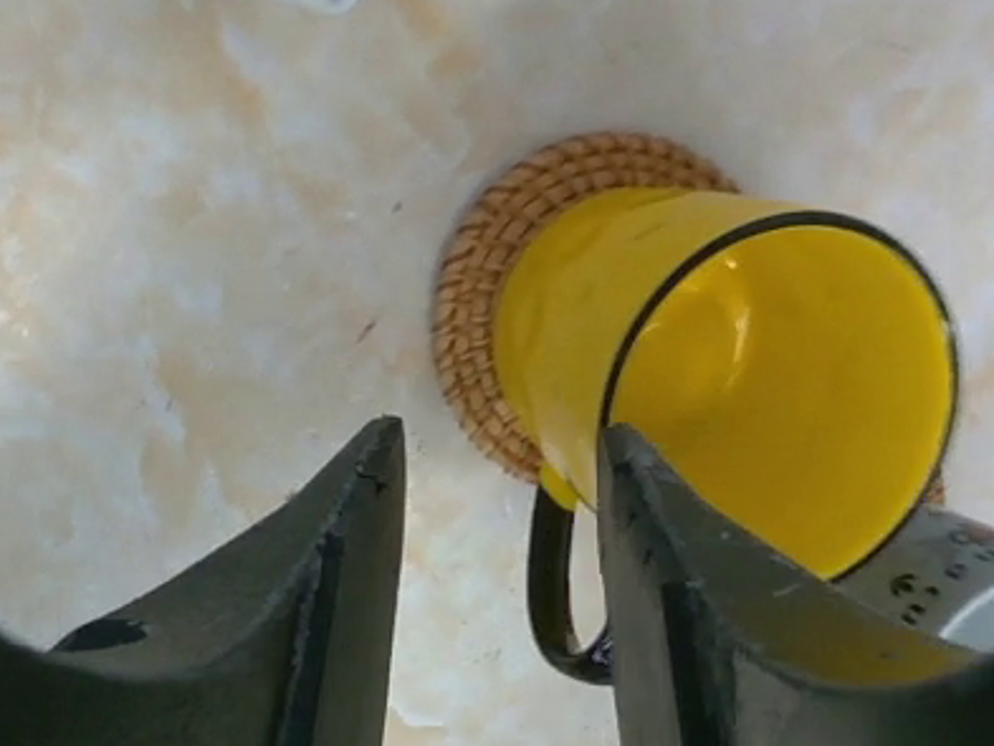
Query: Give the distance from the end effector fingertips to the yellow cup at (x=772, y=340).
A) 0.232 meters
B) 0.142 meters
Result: B
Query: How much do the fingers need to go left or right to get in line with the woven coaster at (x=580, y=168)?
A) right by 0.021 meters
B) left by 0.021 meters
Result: A
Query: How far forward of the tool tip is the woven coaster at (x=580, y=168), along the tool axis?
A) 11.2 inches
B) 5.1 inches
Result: B
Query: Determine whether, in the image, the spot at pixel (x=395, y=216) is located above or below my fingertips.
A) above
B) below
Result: A
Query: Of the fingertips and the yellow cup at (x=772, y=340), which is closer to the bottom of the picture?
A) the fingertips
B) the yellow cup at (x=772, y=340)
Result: A
